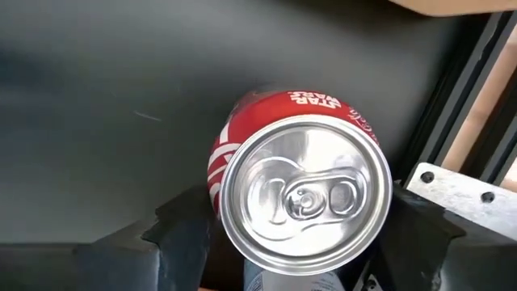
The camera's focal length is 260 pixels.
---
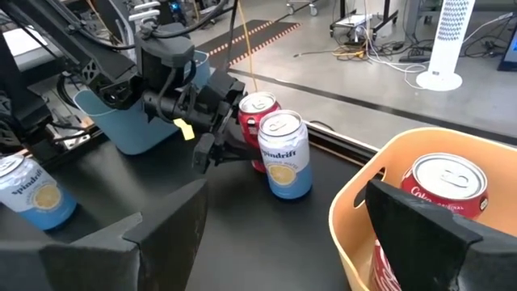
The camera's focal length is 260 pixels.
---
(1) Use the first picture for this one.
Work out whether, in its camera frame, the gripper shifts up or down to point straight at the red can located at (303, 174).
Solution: up
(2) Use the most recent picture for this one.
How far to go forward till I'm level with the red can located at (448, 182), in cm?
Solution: approximately 10.1 cm
